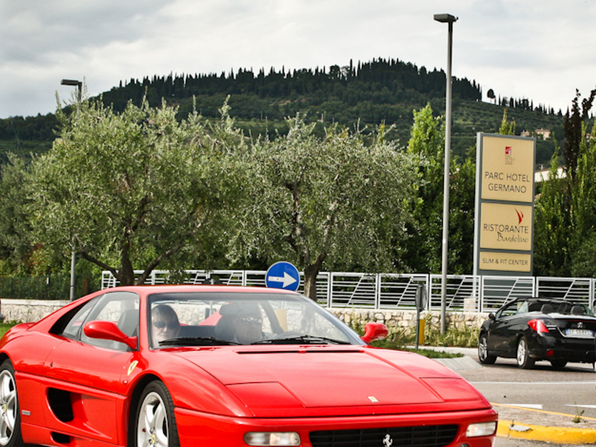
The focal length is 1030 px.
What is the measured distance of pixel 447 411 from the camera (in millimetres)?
5915

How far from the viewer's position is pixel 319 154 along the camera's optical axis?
3416 cm

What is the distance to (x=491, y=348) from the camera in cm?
2251

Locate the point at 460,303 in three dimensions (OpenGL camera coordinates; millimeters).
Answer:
(5459, -2691, -34403)

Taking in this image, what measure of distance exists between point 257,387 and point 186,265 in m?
24.2

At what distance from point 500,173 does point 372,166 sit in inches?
167

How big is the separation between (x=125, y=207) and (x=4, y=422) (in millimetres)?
20101

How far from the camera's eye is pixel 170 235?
2842 cm

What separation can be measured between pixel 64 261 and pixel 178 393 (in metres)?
26.8

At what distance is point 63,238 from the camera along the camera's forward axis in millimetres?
28001

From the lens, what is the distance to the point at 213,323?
6.81 m

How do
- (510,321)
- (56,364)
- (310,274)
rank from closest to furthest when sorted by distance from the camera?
(56,364) < (510,321) < (310,274)

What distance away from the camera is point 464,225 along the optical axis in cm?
4603

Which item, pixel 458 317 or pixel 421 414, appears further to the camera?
pixel 458 317

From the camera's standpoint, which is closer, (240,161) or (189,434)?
(189,434)

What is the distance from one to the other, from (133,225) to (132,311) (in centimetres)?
2155

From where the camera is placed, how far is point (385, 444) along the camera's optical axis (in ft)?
18.7

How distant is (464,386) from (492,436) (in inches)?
13.6

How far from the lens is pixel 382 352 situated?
6.74 meters

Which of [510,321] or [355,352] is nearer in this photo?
[355,352]

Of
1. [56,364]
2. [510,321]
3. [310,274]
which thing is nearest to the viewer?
[56,364]

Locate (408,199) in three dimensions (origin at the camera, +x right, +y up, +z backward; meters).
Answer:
(4.17, 0.90, -38.86)

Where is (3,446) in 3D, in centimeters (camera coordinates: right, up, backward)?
(-224, -170, -796)
